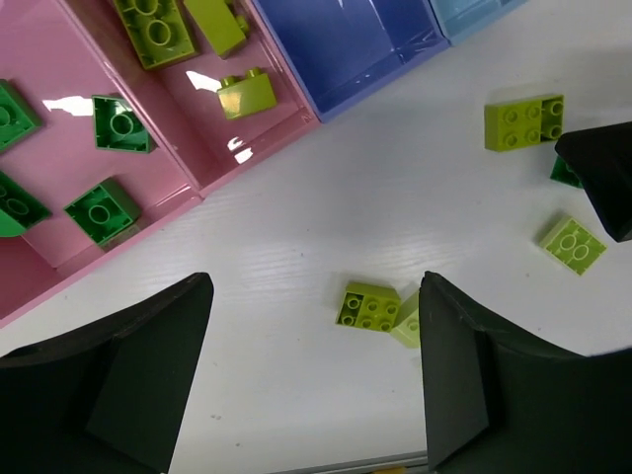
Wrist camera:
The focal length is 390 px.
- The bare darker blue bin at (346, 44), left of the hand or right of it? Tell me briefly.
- Right for the bare darker blue bin at (346, 44).
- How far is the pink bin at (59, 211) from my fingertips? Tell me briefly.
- It measures 215 mm.
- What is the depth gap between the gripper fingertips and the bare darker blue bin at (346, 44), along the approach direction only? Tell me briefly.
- 176 mm along the approach axis.
